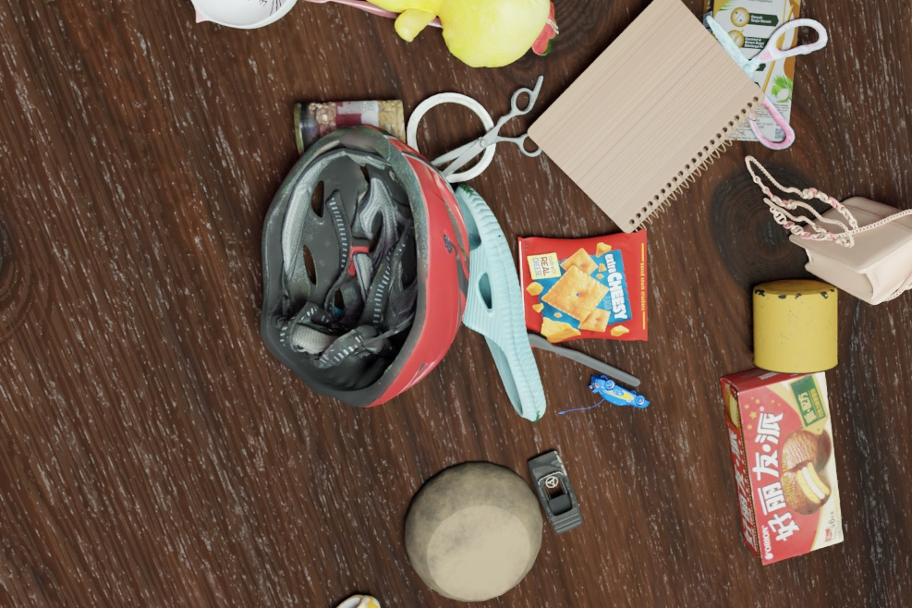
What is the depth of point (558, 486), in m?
0.97
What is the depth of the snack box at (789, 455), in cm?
105.1
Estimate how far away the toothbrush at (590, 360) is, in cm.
97.5
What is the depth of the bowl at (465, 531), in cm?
97.5
